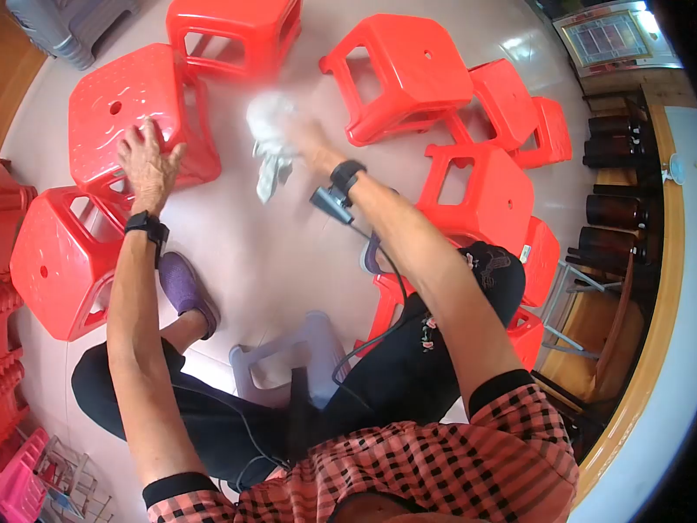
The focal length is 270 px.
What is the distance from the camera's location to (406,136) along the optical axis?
781 millimetres

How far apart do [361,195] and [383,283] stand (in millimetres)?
458

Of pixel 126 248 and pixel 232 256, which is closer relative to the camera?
pixel 126 248

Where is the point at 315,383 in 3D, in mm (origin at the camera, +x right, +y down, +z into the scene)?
(-62, 252, 510)

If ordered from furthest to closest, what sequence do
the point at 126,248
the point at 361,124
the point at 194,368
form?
the point at 194,368, the point at 361,124, the point at 126,248

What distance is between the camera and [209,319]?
60.7 cm

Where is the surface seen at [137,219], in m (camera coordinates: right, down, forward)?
(-0.266, -0.051, 0.257)

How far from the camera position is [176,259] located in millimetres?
607

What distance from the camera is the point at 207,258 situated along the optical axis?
25.25 inches

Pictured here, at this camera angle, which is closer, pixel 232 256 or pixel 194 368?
pixel 232 256

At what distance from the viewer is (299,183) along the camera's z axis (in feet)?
2.259

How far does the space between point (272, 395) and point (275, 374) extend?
23.6 cm

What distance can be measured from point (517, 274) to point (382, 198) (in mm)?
242

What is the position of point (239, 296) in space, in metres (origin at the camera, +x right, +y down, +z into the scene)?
(-0.301, 0.099, 0.693)

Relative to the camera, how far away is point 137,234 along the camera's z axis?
255 mm

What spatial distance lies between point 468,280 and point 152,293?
0.357m

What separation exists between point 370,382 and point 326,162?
13.86 inches

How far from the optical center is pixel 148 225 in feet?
0.894

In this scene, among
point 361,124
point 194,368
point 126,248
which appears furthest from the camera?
point 194,368

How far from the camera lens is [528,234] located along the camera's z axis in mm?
709

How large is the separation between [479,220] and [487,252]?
0.264 metres

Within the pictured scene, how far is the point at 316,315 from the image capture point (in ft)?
2.424
